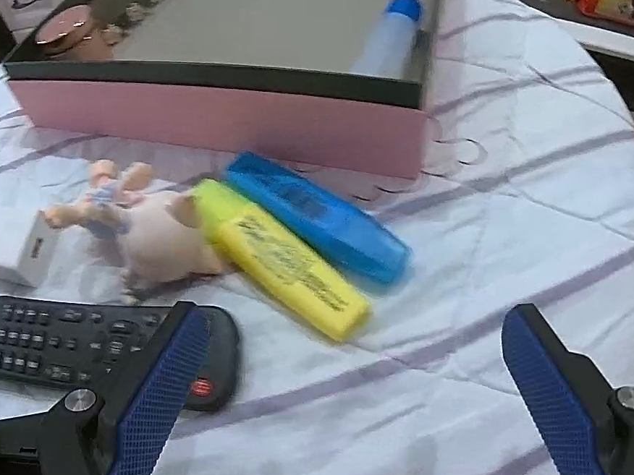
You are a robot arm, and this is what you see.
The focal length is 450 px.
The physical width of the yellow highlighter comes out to one inch.
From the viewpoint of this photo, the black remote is six inches away.
